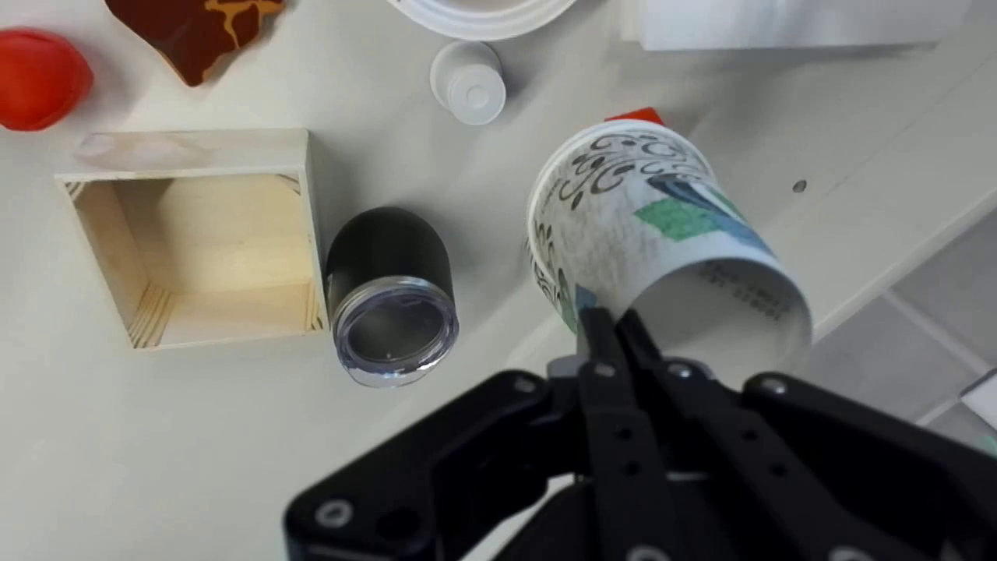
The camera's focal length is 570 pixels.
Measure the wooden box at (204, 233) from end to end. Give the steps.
Actual span ≈ 13.7 cm
Edge pixels: (89, 245), (316, 222)
Span in pixels = √((316 − 89)² + (245 − 222)²) = 228 px
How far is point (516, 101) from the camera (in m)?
0.416
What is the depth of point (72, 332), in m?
0.440
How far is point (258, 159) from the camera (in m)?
0.349
